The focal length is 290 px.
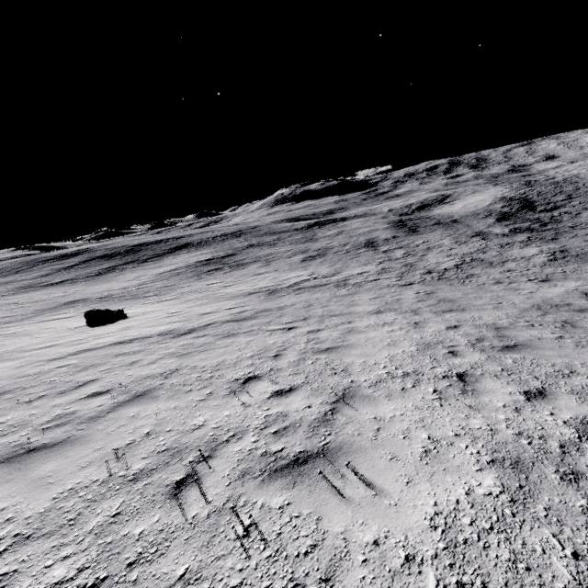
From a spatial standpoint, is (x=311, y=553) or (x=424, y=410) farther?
(x=424, y=410)

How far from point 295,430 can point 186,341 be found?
682 centimetres

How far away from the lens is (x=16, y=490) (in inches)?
143

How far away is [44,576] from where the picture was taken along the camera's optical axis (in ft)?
8.29

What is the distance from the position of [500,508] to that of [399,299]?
11.4 meters

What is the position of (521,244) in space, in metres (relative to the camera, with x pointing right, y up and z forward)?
(19.37, 4.19, 25.05)

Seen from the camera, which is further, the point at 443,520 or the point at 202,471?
the point at 202,471

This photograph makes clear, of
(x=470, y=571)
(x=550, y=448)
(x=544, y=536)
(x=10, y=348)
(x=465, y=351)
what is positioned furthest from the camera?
(x=10, y=348)

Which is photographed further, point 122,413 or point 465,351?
point 465,351

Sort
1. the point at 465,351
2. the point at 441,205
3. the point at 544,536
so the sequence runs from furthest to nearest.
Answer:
the point at 441,205 > the point at 465,351 > the point at 544,536

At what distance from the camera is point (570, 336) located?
7359mm

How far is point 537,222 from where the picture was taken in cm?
3466

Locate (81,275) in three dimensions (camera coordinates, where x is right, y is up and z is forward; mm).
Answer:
(-34996, 3099, 48375)

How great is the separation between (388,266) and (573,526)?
22.2 metres

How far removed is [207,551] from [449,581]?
195 centimetres

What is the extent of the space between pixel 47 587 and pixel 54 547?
440 mm

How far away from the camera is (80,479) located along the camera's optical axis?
12.2 feet

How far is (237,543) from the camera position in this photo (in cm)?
262

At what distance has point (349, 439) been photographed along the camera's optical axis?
12.8 ft

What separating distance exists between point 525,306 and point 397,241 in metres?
25.6

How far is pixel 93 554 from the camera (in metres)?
2.68

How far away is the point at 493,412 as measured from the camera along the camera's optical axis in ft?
13.7

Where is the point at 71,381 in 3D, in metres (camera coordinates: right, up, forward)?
(-5.54, -2.18, 7.30)
